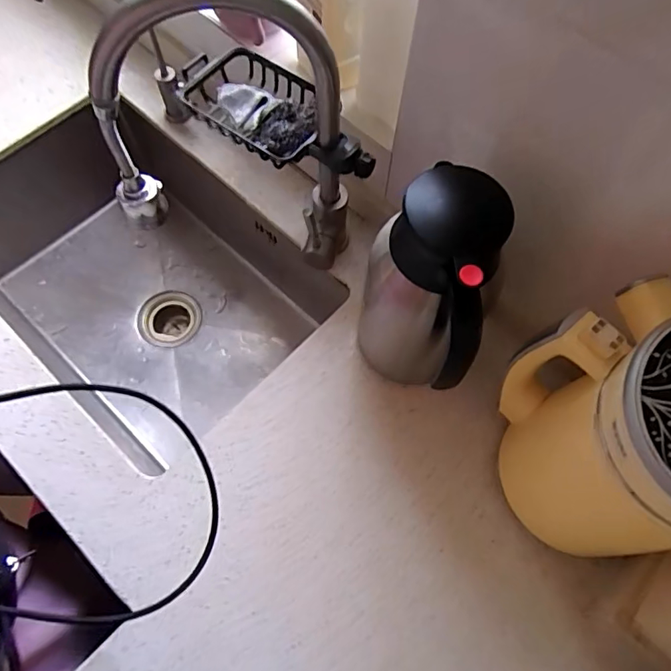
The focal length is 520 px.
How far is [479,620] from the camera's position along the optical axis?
1.846 ft

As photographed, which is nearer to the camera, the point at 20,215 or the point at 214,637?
the point at 214,637

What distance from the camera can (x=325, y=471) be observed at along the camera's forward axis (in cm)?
61.2

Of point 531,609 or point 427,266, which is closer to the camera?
point 427,266

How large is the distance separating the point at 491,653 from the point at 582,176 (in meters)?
0.530

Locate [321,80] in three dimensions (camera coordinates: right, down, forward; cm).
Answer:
(-1.3, -24.2, 48.5)

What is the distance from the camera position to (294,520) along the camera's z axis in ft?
1.939

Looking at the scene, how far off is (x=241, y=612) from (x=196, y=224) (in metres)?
0.699

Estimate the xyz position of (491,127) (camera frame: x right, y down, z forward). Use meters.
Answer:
(0.180, -0.240, 0.590)

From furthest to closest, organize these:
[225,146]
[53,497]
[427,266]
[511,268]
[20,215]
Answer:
[20,215], [225,146], [511,268], [53,497], [427,266]

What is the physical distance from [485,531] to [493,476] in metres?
0.062

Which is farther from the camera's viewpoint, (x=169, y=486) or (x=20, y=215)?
(x=20, y=215)

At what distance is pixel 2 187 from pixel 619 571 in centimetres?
113.0

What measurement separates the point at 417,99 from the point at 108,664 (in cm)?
70.1

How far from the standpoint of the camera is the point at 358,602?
56.3 cm

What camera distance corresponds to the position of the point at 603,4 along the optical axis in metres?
0.426

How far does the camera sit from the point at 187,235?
1004mm

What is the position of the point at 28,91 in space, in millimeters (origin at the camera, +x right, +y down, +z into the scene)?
(-491, -391, 827)

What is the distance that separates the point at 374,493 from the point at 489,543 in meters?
0.141

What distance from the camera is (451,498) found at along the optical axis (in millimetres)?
607

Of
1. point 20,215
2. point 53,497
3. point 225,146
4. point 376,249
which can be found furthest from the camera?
point 20,215

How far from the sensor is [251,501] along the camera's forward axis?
600mm

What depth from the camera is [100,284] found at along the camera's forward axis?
94.8 cm
